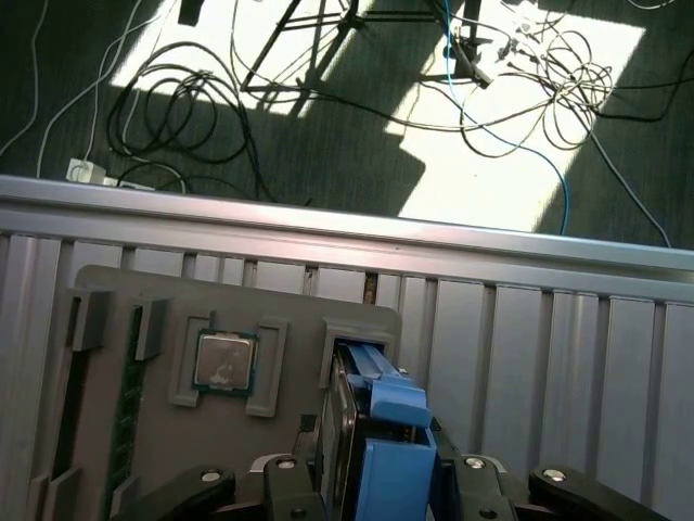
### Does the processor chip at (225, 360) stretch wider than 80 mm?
Nope

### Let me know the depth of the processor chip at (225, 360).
Looks like 25.7 cm.

